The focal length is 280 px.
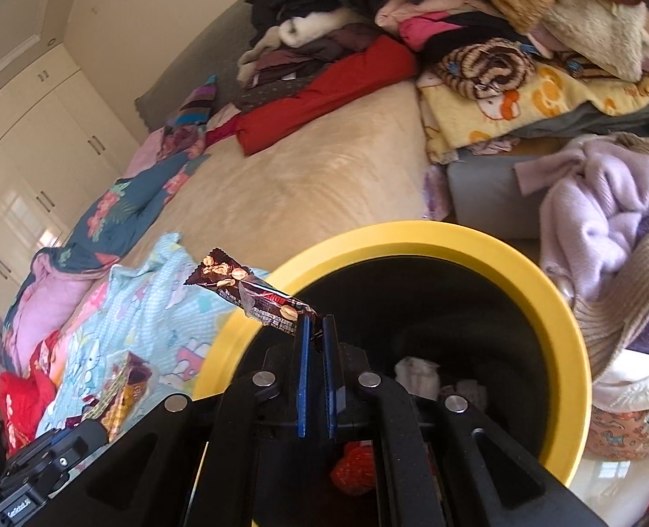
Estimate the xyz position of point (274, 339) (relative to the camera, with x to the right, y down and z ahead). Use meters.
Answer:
(-0.045, 0.069, 0.247)

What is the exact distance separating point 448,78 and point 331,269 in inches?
20.56

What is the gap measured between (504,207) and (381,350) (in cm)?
46.5

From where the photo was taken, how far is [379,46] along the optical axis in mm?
504

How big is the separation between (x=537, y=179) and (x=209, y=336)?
1.985 feet

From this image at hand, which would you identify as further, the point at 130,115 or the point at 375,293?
the point at 130,115

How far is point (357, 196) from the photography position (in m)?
0.404

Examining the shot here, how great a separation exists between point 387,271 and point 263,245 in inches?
7.32

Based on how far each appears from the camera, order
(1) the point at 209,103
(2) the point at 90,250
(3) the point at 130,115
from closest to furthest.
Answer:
(2) the point at 90,250
(1) the point at 209,103
(3) the point at 130,115

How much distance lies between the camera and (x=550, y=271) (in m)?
0.259

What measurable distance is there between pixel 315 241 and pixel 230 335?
0.171m

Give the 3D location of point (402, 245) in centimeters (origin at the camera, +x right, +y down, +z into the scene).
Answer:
(6.0, -1.4, 21.3)

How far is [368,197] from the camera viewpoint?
0.418 meters

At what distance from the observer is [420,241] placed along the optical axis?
0.659 ft

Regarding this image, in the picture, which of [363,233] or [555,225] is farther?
[555,225]

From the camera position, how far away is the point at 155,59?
4.734ft

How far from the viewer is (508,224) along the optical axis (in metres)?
0.556

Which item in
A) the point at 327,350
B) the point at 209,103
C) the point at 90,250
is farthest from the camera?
the point at 209,103

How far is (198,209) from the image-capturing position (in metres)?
0.634

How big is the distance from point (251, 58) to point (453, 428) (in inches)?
37.69

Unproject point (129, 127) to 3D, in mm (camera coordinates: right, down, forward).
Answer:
(-2091, -1458, 2219)

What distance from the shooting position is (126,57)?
143.8 centimetres

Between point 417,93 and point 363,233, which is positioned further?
point 417,93
